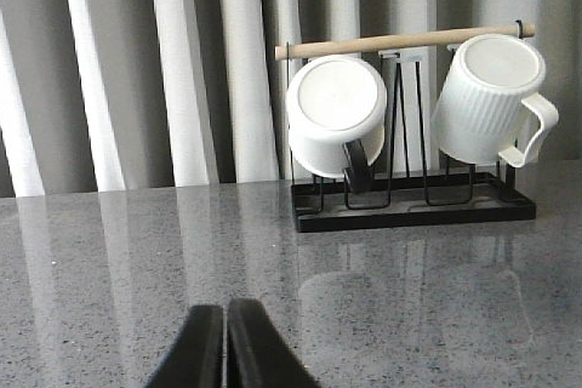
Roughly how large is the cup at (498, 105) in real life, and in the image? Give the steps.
Actual span ≈ 11.7 cm
Edges: (478, 163), (522, 41)
Span in pixels = sqrt((522 - 478)^2 + (163 - 41)^2) = 130 px
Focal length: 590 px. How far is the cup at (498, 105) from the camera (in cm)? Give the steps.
Distance = focal length * actual span / span in pixels = 590 * 11.7 / 130 = 53.1 cm
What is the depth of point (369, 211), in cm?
60.6
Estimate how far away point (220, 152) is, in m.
0.81
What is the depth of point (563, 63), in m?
0.76
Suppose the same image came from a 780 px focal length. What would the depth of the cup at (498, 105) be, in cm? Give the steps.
Distance = focal length * actual span / span in pixels = 780 * 11.7 / 130 = 70.2 cm
